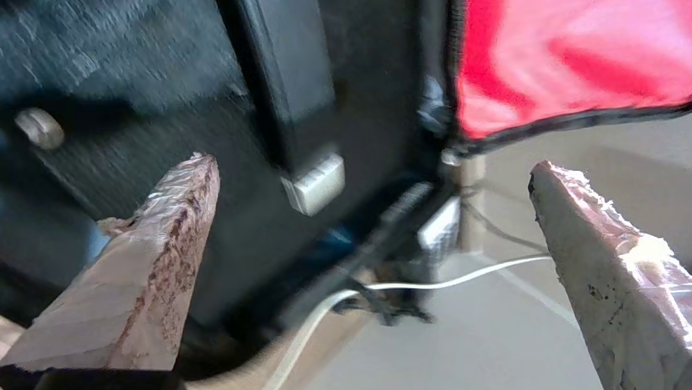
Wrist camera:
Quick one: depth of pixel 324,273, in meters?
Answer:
0.239 meters
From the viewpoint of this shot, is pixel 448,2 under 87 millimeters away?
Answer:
Nope
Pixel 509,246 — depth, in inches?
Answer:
24.5 inches
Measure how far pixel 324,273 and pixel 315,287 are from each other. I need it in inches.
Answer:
0.4 inches
